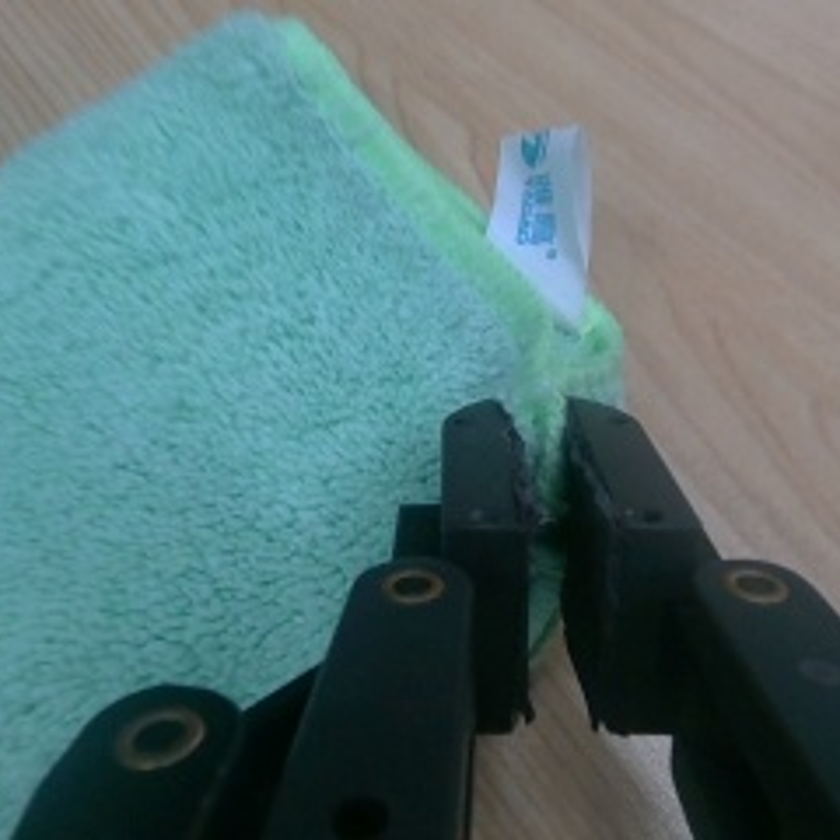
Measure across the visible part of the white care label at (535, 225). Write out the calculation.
Real size ≈ 1.6 cm
Endpoints: (491, 225), (589, 225)
Size in the image = 589 - 491 = 98 px
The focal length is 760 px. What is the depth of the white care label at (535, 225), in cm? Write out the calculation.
Distance = focal length × real size / size in the image = 760 × 1.6 / 98 = 12.4 cm
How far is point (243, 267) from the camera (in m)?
0.123
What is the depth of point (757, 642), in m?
0.061
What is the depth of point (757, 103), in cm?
15.5
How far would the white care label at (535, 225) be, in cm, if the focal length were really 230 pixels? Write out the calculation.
Distance = focal length × real size / size in the image = 230 × 1.6 / 98 = 3.8 cm
